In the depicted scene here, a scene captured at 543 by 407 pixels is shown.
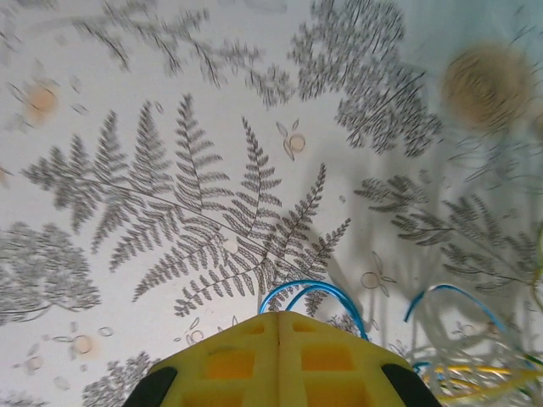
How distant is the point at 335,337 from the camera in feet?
0.245

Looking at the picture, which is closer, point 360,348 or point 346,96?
point 360,348

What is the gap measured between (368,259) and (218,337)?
98mm

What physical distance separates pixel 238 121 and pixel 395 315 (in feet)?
0.387

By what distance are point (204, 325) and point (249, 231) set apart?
51mm

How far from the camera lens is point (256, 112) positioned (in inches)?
6.14

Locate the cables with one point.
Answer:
(332, 292)

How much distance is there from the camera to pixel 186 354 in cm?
6.9

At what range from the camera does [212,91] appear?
15.6cm

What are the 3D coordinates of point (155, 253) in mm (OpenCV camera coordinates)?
(-57, 24, 159)

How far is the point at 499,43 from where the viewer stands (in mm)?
151

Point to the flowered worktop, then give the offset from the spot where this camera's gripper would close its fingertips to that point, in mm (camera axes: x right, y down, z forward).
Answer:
(170, 170), offset (-51, -51, 65)

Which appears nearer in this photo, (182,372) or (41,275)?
(182,372)

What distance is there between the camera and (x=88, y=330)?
0.161 meters

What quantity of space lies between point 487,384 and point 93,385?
190 millimetres

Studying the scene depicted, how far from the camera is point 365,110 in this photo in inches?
6.07

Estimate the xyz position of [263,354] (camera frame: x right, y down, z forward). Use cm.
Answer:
(-0.2, 3.1, 6.8)

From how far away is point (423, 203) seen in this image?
0.506 feet
